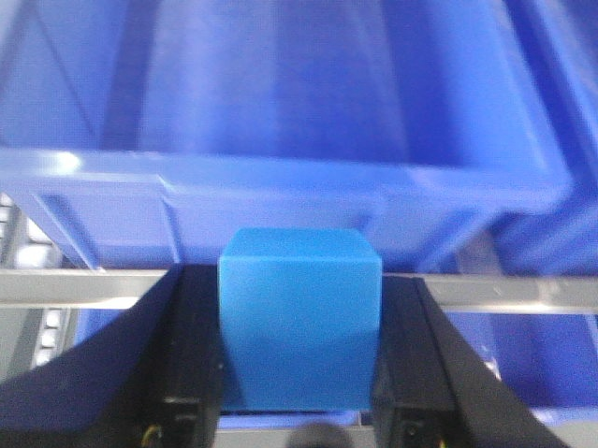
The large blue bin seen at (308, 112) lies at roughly forty-nine centimetres from the camera.
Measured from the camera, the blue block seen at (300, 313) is ten centimetres away.
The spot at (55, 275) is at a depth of thirty-seven centimetres.
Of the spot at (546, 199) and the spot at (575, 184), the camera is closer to the spot at (546, 199).
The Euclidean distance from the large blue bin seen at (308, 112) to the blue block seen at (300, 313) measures forty-one centimetres.
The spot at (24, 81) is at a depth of twenty-nine centimetres.
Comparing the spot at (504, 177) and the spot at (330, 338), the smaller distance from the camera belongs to the spot at (330, 338).
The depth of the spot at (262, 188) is twenty-five centimetres.
